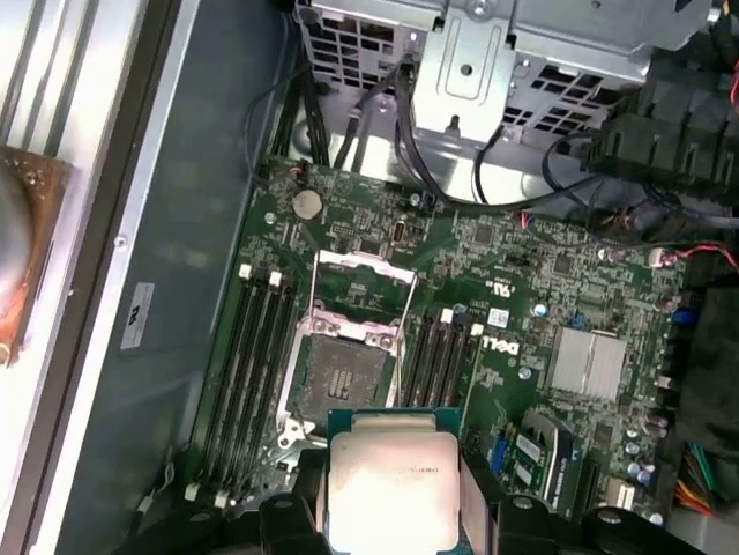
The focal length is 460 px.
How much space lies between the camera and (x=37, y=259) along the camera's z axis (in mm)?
330

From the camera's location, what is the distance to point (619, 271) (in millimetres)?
316

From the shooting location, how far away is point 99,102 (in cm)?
34.3

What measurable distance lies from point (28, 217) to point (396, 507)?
0.33 m

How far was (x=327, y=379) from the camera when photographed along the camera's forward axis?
30.9cm

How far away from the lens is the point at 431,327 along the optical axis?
12.12 inches

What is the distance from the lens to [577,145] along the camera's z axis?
337mm

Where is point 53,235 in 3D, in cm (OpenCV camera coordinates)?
(-23.4, -3.5, 33.9)

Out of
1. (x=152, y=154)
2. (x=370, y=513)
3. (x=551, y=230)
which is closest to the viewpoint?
(x=370, y=513)

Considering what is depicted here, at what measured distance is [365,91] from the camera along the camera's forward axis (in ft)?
1.09

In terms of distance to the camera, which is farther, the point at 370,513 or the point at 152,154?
the point at 152,154

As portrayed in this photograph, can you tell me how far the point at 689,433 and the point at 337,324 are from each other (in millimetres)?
231

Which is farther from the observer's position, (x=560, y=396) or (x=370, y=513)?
(x=560, y=396)

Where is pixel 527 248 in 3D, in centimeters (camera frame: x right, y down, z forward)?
(11.1, -2.4, 31.7)

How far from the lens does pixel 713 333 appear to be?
0.28 m

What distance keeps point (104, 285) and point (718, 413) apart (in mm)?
325

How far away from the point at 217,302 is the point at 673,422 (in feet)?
1.03

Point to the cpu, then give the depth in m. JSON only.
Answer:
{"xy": [393, 491], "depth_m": 0.147}
